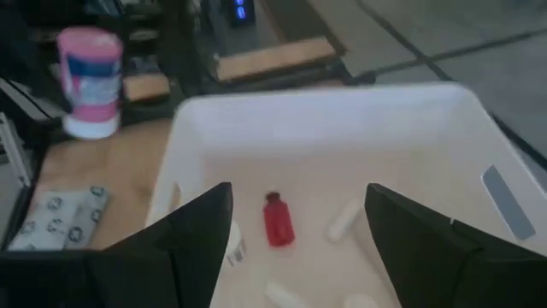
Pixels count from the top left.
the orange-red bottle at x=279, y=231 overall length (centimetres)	9.4
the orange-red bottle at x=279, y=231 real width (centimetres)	4.3
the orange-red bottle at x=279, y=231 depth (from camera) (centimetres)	44.4
